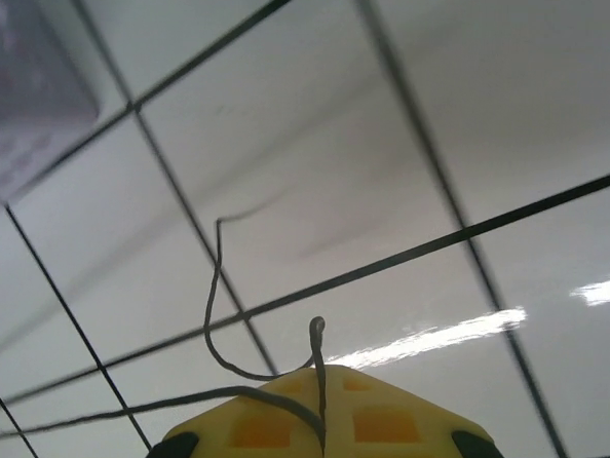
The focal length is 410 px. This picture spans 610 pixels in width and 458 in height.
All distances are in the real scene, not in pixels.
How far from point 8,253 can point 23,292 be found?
2.3 centimetres

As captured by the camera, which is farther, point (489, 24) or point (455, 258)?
point (455, 258)

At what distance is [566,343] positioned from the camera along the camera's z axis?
0.456 ft

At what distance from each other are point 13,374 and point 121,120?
7.20 inches

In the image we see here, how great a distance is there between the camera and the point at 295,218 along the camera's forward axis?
0.525 ft

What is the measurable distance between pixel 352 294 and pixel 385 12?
0.329 ft

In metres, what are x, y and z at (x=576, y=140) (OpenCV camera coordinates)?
(0.084, -0.027, 0.123)

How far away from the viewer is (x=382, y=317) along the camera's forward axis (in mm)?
159

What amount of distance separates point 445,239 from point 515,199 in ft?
0.09

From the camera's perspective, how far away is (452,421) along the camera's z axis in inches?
2.55

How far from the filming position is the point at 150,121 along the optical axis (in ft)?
0.56

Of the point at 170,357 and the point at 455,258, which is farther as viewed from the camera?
the point at 170,357

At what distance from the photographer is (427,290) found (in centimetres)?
15.0

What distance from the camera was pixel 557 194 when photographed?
0.421ft

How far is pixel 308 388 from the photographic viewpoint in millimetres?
78

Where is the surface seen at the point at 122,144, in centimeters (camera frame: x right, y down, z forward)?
(-7.9, -3.7, 17.7)

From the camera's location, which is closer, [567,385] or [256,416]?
[256,416]

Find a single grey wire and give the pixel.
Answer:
[208, 319]
